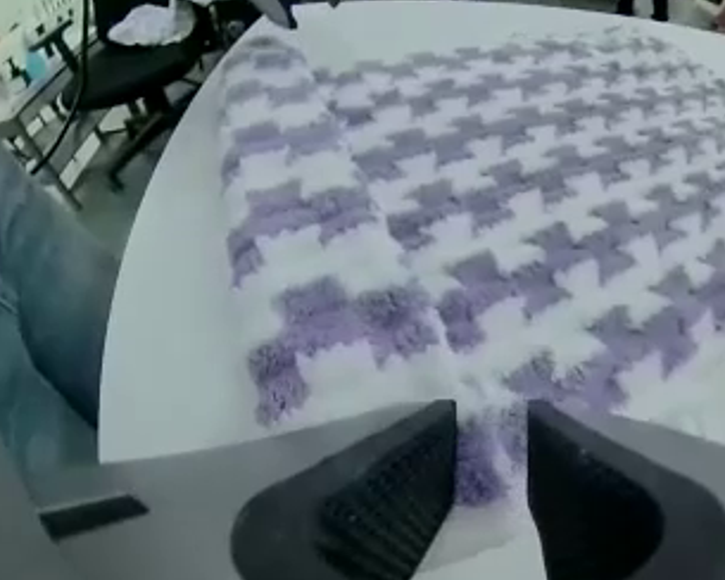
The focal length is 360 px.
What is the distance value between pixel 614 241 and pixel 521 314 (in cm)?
7.4

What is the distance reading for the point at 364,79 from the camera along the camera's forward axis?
0.267 meters

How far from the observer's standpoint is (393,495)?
8.5 cm

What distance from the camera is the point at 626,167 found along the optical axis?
18.4 centimetres

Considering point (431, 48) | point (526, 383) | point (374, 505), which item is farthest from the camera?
point (431, 48)

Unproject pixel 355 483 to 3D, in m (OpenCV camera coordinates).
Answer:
(-0.003, 0.040, 0.075)

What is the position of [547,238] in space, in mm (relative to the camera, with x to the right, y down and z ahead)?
(96, -26, 170)

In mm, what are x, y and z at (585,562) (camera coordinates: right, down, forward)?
(48, 71, 69)

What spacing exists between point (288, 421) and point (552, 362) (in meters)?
0.111

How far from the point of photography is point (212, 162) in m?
0.240

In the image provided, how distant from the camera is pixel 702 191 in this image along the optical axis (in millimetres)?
165

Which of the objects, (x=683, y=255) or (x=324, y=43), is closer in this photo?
(x=683, y=255)

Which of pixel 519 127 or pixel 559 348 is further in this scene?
pixel 519 127

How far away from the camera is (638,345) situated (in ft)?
0.447

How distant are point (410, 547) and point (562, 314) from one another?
11.6 centimetres

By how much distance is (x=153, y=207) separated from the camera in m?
0.228

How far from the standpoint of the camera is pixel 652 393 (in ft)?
0.413

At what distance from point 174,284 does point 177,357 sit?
0.041 m

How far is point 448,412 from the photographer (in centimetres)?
10.6

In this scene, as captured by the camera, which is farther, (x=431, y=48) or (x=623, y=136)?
(x=431, y=48)

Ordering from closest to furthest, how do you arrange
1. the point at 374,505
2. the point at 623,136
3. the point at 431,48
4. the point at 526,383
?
the point at 374,505
the point at 526,383
the point at 623,136
the point at 431,48

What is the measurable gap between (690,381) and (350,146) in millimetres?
237

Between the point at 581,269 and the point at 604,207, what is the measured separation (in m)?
0.050
